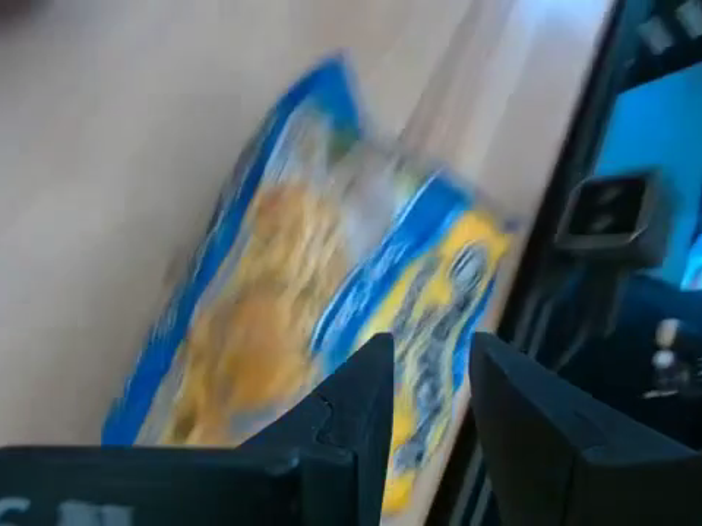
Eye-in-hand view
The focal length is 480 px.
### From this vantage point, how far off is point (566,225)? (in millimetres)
243

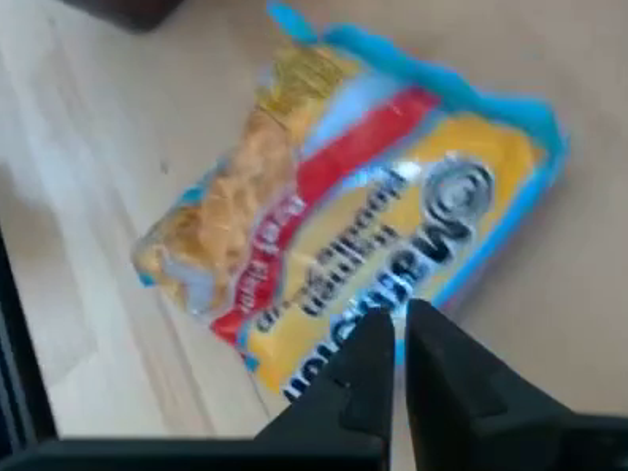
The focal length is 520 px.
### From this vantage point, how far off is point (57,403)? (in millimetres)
247

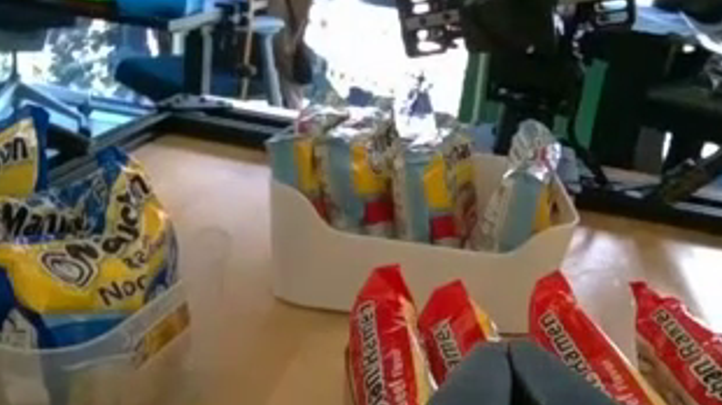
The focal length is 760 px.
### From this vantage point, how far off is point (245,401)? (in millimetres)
386

